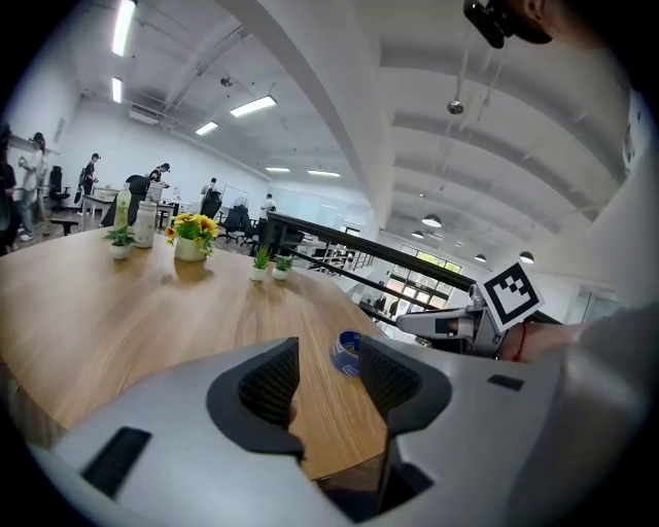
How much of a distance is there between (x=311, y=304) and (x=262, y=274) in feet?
0.66

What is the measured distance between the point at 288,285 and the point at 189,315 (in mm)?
351

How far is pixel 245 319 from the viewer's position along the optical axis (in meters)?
0.30

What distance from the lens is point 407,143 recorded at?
2881mm

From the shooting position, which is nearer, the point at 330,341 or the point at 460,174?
the point at 330,341

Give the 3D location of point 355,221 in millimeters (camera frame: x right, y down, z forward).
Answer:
(840, -1383, 5008)

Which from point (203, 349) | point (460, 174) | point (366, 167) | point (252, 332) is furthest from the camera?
point (460, 174)

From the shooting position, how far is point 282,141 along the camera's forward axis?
12.696 ft

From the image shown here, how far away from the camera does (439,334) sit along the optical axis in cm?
17.4

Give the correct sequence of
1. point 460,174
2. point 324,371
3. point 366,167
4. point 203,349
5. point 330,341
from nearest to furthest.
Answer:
point 203,349 → point 324,371 → point 330,341 → point 366,167 → point 460,174

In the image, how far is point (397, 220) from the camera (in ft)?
18.16

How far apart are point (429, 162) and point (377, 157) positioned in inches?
73.48

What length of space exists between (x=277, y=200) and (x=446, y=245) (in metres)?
6.67

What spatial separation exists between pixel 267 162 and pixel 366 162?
4657 millimetres

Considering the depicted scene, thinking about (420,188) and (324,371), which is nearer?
(324,371)

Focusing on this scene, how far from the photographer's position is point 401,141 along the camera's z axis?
2888mm

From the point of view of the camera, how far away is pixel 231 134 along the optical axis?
354.2 centimetres

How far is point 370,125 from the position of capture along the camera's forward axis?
181.8 cm

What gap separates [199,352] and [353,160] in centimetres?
258.1

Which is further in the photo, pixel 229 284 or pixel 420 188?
pixel 420 188

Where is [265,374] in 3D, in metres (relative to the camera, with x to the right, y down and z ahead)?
(-0.036, 0.061, 0.071)

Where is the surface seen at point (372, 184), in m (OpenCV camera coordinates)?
(0.865, -1.632, 2.959)

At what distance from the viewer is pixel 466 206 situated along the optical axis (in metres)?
3.93
